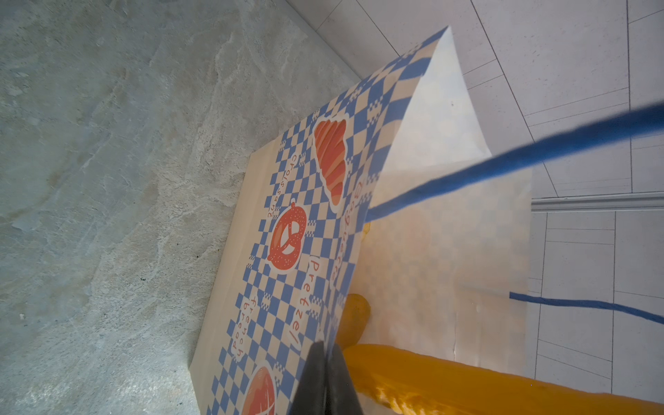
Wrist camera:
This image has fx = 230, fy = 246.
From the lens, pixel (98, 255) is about 9.2 in away.
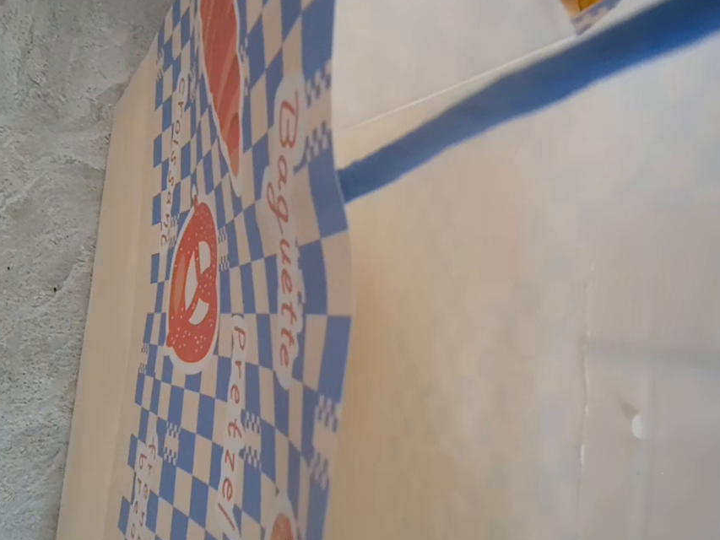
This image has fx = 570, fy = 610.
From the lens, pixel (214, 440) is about 5.6 in away.
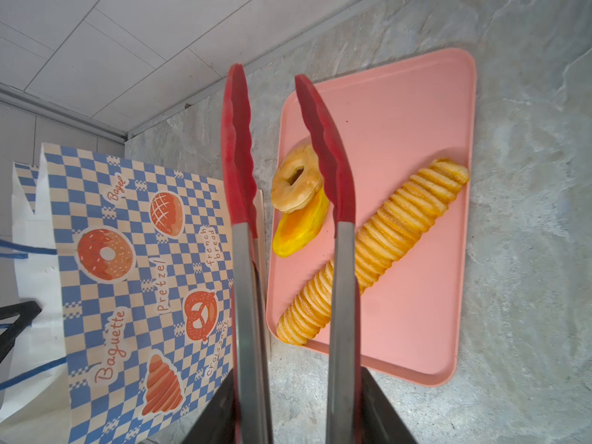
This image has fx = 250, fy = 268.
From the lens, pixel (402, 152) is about 13.1 in away.
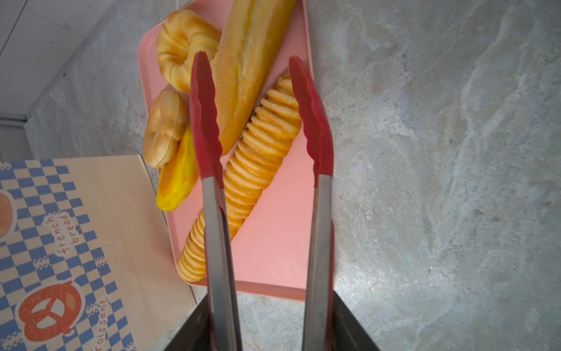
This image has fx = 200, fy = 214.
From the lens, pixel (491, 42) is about 6.4 in away.
